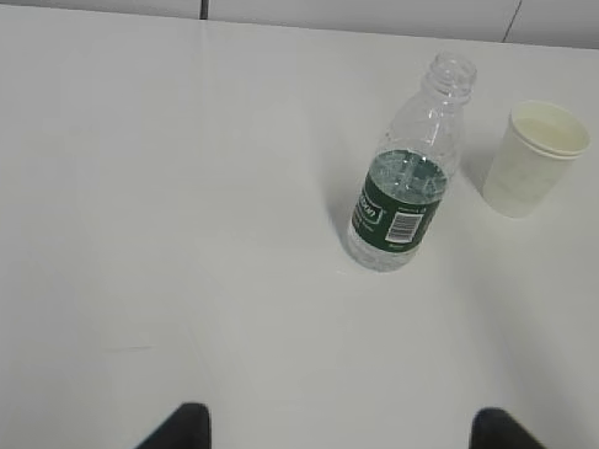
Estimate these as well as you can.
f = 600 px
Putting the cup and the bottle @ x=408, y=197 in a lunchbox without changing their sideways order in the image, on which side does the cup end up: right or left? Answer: right
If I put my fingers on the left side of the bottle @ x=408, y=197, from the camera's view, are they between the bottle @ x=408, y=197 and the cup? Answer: no
